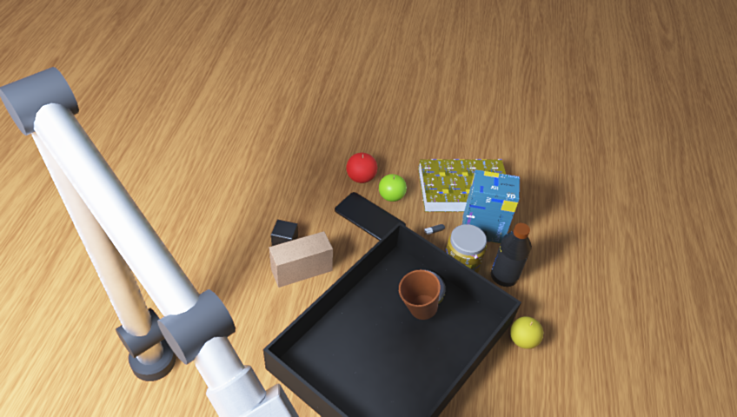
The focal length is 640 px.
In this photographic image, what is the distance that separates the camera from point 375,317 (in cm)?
128.3

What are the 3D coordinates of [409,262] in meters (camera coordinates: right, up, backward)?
(0.089, -0.117, -1.377)

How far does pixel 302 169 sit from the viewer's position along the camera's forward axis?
5.064 feet

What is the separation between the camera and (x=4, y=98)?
0.74 meters

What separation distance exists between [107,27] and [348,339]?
1239mm

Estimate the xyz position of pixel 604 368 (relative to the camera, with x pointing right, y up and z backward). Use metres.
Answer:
(0.458, -0.311, -1.242)

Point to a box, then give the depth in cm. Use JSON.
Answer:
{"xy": [492, 203], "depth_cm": 133.8}

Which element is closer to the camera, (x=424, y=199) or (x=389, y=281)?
(x=389, y=281)

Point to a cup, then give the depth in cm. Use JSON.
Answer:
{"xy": [420, 293], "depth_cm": 126.8}

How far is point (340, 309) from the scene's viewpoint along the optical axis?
1290mm

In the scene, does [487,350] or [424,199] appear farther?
[424,199]

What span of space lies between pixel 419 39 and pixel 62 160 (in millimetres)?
1370

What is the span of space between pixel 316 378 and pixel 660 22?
5.416 feet

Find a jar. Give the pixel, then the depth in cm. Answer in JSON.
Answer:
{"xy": [468, 246], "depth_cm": 129.8}

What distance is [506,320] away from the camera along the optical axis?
1.21 meters

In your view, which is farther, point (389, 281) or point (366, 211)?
point (366, 211)

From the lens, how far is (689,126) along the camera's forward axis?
5.712ft

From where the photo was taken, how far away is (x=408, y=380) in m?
1.20

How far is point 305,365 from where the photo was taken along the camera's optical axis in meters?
1.21

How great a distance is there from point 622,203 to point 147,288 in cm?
118.1

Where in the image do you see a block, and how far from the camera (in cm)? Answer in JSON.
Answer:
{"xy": [283, 232], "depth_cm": 135.4}
